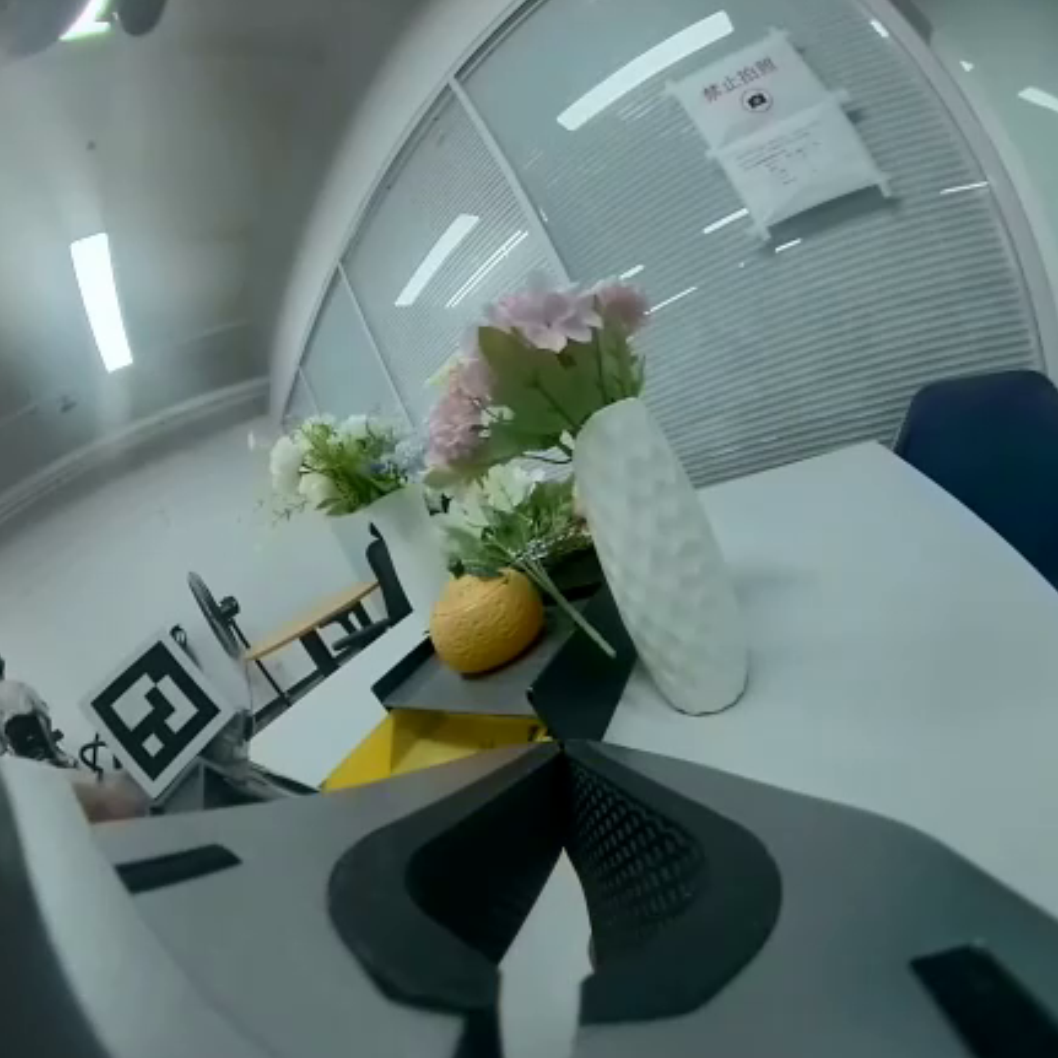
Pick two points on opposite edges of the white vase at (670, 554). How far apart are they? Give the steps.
True size ≈ 6.5 cm
Opposite edges: (607, 579), (712, 539)
Apparent size = √((712 - 607)² + (579 - 539)²) = 112 px
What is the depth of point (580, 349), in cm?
18.4
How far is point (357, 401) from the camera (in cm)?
198.7
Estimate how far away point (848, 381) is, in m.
0.702
